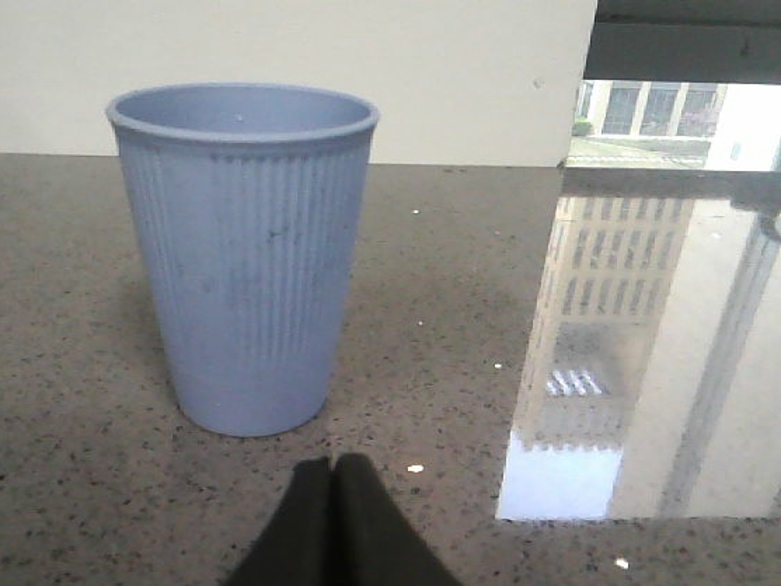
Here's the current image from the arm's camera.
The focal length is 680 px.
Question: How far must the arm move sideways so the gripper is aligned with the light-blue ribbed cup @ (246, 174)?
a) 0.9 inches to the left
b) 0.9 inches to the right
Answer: a

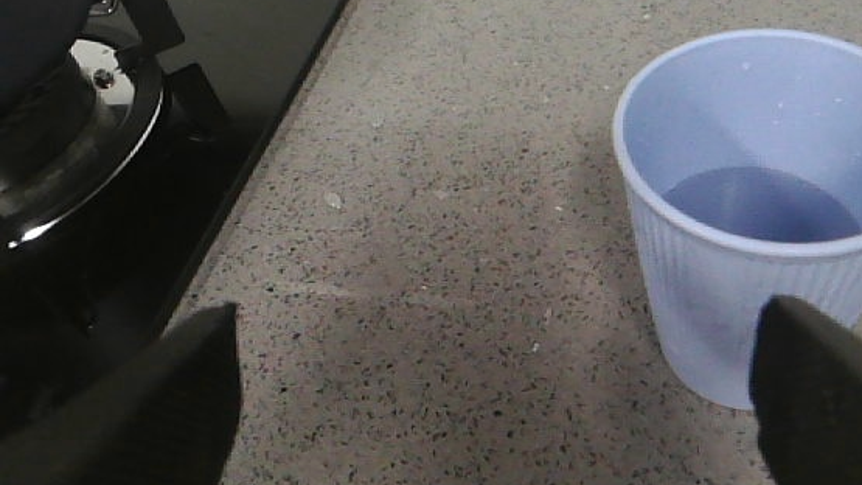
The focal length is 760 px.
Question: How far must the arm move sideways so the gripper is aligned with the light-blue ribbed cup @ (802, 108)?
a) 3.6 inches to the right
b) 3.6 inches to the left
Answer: a

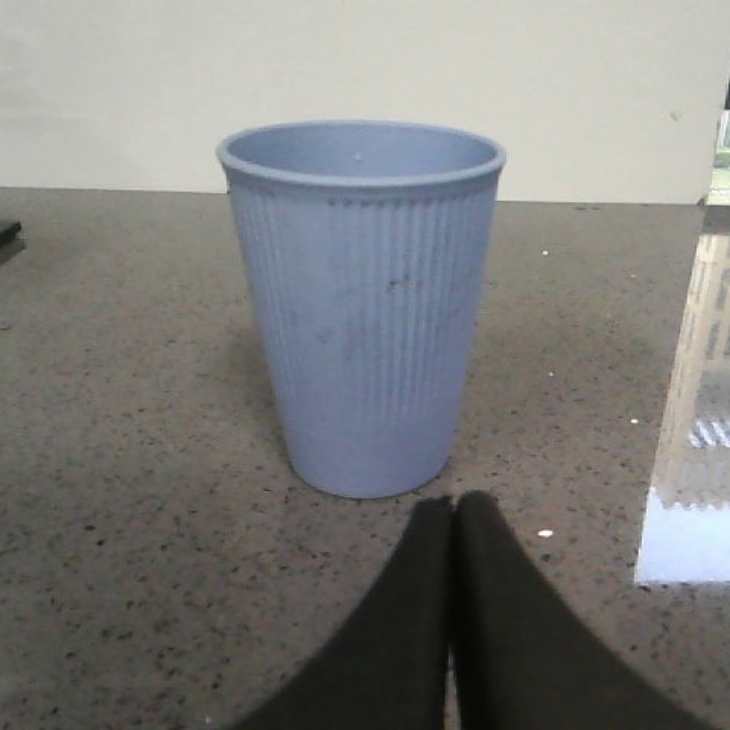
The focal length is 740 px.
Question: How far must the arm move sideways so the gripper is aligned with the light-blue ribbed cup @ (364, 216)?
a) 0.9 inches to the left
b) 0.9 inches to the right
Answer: a

